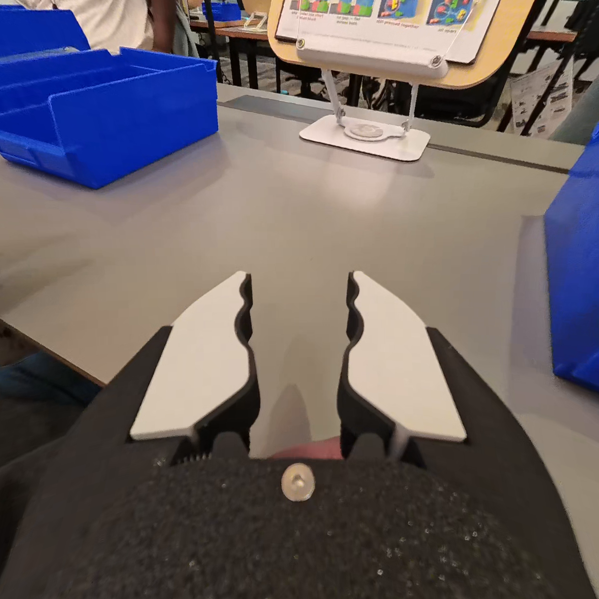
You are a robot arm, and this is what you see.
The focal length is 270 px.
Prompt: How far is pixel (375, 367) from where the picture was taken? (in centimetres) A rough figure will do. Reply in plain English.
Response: Around 8 centimeters.

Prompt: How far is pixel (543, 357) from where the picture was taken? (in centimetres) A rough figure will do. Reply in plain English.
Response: I'd say 21 centimeters.

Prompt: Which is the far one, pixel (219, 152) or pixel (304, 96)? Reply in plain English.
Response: That's pixel (304, 96).

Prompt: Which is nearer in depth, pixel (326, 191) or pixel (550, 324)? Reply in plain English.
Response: That would be pixel (550, 324).

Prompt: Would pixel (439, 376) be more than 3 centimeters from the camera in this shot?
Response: Yes.

